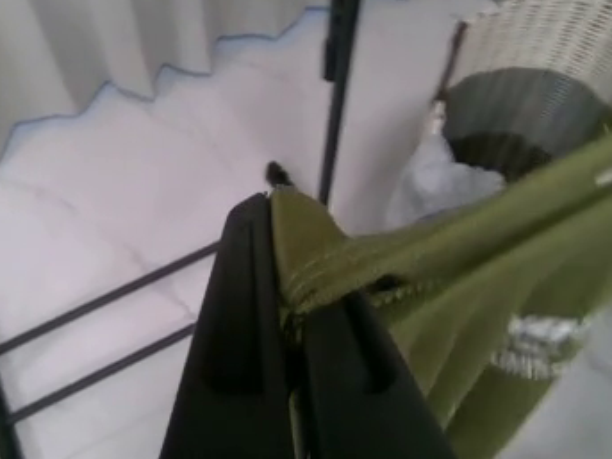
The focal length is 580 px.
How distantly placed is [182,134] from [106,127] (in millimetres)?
198

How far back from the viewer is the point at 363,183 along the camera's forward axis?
133.9 centimetres

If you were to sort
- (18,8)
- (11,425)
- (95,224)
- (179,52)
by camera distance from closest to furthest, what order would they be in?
(11,425)
(18,8)
(95,224)
(179,52)

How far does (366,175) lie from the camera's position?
4.427 ft

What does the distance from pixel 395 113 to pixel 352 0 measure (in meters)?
0.725

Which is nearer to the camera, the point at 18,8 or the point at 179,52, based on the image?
the point at 18,8

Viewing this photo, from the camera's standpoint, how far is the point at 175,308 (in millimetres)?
1139

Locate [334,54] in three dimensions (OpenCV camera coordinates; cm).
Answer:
(3.8, -24.7, 82.6)

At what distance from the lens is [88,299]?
3.719 feet

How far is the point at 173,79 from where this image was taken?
4.882 ft

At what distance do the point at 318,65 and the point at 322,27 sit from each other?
150mm

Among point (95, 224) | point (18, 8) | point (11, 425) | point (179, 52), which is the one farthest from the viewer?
point (179, 52)

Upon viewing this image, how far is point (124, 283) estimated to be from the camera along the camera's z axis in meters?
1.160

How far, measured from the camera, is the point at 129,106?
1428 millimetres

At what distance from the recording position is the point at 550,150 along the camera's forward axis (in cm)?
119.4

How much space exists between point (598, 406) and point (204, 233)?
2.661 ft

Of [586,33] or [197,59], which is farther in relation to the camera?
[197,59]

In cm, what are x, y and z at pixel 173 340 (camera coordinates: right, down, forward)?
(-25.7, 21.5, 109.5)

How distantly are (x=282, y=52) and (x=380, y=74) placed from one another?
0.268 meters

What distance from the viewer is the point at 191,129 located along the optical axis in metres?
1.399

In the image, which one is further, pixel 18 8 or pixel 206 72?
pixel 206 72

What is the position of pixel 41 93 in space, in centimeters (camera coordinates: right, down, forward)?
(-62.5, -32.3, 129.1)

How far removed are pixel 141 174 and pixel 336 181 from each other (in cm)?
45.1
